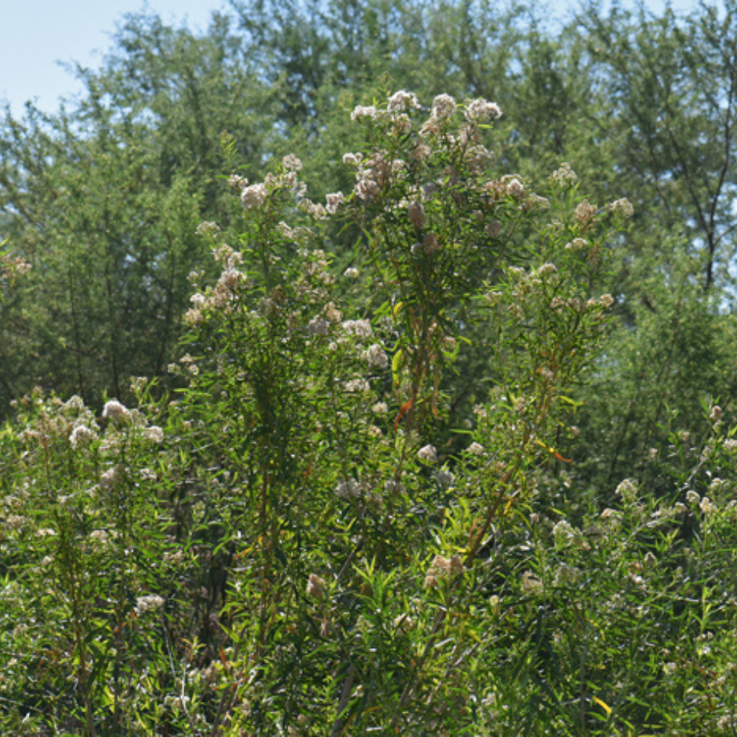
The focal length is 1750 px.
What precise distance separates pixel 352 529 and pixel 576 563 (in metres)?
0.91

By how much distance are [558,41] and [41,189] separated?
8096 millimetres

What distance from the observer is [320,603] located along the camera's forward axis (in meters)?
6.28

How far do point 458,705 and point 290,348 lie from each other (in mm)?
1535

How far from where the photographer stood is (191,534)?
8.56 meters

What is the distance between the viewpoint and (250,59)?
1414 inches

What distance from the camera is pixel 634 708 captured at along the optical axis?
268 inches

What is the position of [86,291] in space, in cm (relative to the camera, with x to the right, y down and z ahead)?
(-302, -82, 1875)

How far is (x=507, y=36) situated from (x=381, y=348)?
19998mm

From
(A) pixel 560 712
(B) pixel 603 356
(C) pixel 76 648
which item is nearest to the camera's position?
(A) pixel 560 712

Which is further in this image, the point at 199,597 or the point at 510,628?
the point at 199,597

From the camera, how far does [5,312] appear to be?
20281mm

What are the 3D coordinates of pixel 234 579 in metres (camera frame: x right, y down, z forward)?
(-0.58, 0.91, 7.51)

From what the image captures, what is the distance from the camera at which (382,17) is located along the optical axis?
33406 millimetres

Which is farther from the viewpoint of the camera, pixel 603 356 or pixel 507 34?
pixel 507 34

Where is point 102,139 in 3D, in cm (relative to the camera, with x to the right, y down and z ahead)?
(-331, -284, 2175)

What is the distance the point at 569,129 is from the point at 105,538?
18321 mm

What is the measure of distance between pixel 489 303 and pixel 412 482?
81cm

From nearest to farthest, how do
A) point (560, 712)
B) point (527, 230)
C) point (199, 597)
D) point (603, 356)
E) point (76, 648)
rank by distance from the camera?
1. point (560, 712)
2. point (76, 648)
3. point (199, 597)
4. point (603, 356)
5. point (527, 230)

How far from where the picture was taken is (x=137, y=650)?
24.0 feet

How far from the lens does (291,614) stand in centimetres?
676

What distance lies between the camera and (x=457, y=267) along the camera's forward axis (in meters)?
7.02

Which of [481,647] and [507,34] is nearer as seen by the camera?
[481,647]
